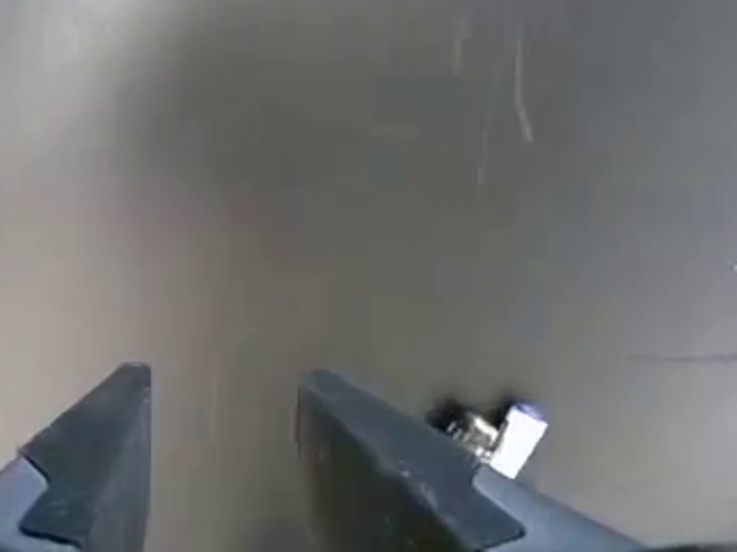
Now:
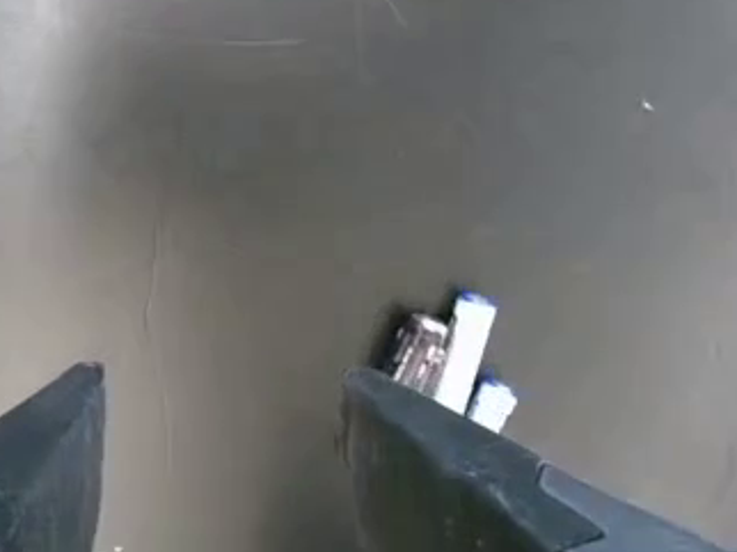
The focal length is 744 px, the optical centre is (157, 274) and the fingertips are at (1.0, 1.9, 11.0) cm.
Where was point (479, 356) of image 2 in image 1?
[521, 464]
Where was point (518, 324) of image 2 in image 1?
[563, 442]
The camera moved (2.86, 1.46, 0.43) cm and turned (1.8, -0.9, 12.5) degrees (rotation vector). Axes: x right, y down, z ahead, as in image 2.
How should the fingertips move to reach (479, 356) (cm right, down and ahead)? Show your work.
Match in image 1: (521, 464)
Lens distortion: small
With the camera's turn undone = (521, 464) rotated by (-1.8, 0.9, -12.5) degrees = (574, 404)
Parallax in x = 574 - 479 = 95 px
Pixels from centre = 574 - 157 = 417 px
Depth = (focal length · move right - pixels from centre · move ahead) / parallax = (744 · 2.86 - 417 · 0.43) / 95 = (2127.84 - 179.31) / 95 = 1948.53 / 95 = 20.5 cm
Right of the camera = (x - centre x) · depth / focal length = (479 - 157) · 20.5 / 744 = 8.9 cm
Down from the camera = (y - centre y) · depth / focal length = (356 - 274) · 20.5 / 744 = 2.3 cm
Offset = (right, down, depth) - fingertips = (8.9, 2.3, 20.5) - (1.0, 1.9, 11.0) = (7.9, 0.4, 9.5) cm
Between the fingers? no
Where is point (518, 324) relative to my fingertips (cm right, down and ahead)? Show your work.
Match in image 1: (563, 442)
Lens distortion: small
With the camera's turn undone = (563, 442) rotated by (-1.8, 0.9, -12.5) degrees = (610, 373)
Parallax in x = 610 - 518 = 92 px
Pixels from centre = 610 - 157 = 453 px
Depth = (focal length · move right - pixels from centre · move ahead) / parallax = (744 · 2.86 - 453 · 0.43) / 92 = (2127.84 - 194.79) / 92 = 1933.05 / 92 = 21.0 cm
Right of the camera = (x - centre x) · depth / focal length = (518 - 157) · 21.0 / 744 = 10.2 cm
Down from the camera = (y - centre y) · depth / focal length = (324 - 274) · 21.0 / 744 = 1.4 cm
Offset = (right, down, depth) - fingertips = (10.2, 1.4, 21.0) - (1.0, 1.9, 11.0) = (9.2, -0.5, 10.0) cm
Between the fingers? no
